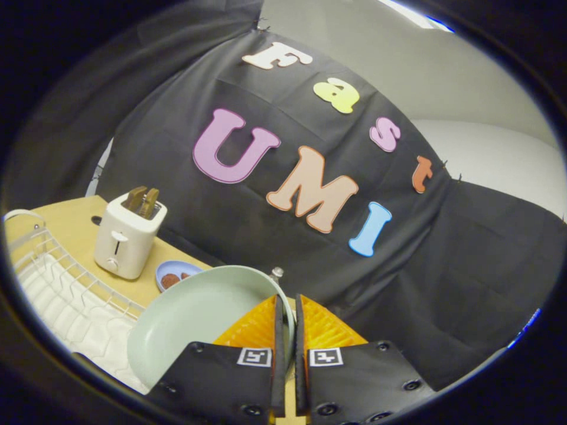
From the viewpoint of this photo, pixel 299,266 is 83.9 cm away.
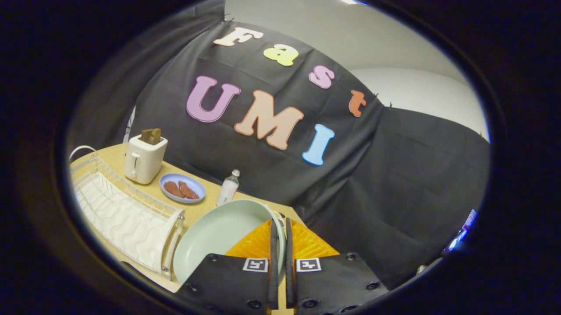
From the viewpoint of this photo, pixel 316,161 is 97.7 cm away.
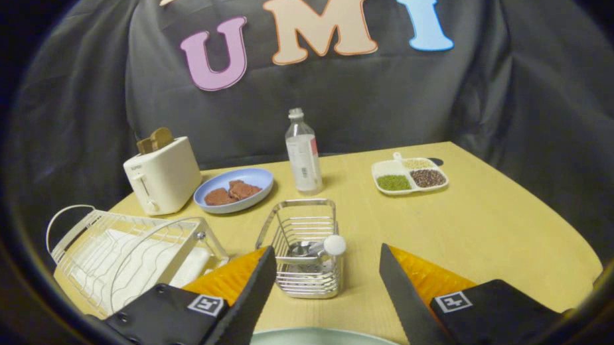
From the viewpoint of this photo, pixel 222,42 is 61.8 cm away.
